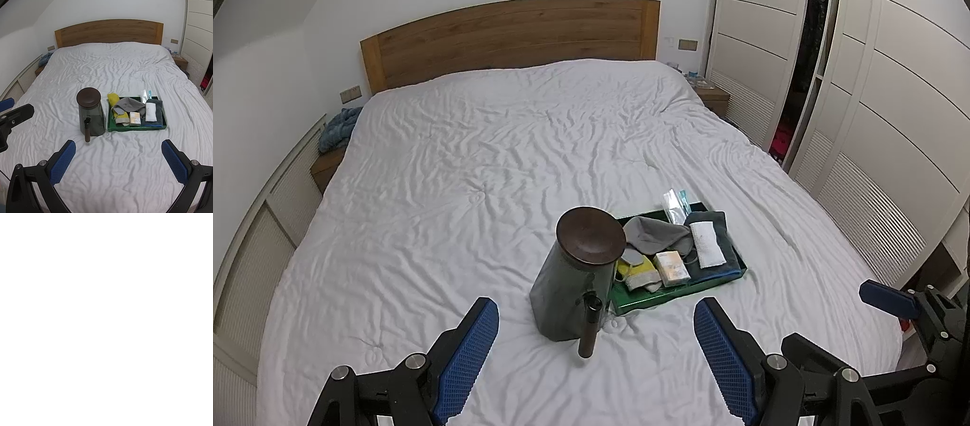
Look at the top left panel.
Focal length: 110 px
Please tell me whether the wooden headboard at (108,31) or the small beige packet at (135,119) is farther from the camera. Answer in a sentence. Between the wooden headboard at (108,31) and the small beige packet at (135,119), the object deeper in the scene is the wooden headboard.
How wide should I open the fingers to get around the small beige packet at (135,119)? Give it in cm. Roughly is fine. Answer in a sentence. The width across the small beige packet at (135,119) works out to 6 centimeters.
